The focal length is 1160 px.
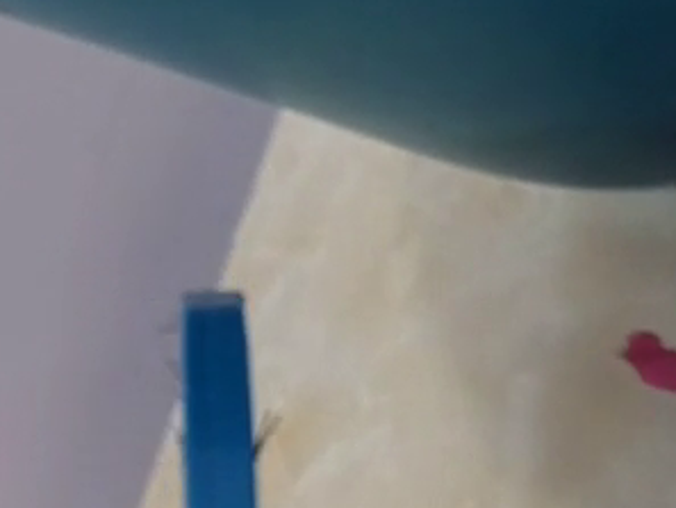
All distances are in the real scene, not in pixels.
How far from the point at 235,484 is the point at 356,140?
0.271 metres

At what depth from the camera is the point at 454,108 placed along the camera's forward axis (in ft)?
0.598

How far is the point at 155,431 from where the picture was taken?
50.0 cm

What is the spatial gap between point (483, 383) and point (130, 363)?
0.244 metres

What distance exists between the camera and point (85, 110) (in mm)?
469

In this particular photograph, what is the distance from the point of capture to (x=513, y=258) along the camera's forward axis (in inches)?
11.38

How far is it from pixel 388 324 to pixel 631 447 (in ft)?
0.353

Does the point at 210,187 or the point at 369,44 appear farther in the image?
the point at 210,187

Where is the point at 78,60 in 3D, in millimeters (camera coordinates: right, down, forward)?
(-105, -80, 465)

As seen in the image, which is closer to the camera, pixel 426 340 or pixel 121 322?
pixel 426 340

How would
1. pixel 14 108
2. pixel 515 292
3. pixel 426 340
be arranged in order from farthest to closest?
pixel 14 108 > pixel 426 340 > pixel 515 292

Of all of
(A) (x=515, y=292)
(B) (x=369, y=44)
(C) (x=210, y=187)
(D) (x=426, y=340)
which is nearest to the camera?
(B) (x=369, y=44)

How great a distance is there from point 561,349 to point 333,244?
124 millimetres

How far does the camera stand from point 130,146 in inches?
18.89

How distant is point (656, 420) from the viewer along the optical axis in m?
0.230

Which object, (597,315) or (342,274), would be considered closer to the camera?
(597,315)

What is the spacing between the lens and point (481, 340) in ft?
0.950

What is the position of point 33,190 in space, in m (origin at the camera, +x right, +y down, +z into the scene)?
(-0.124, -0.027, 0.463)

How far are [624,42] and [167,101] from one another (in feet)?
1.129

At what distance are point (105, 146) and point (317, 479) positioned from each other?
0.201 m

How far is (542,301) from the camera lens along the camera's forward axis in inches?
10.79

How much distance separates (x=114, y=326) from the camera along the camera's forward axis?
19.15 inches

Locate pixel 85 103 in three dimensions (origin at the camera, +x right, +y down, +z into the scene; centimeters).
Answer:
(-10.3, -6.2, 46.8)
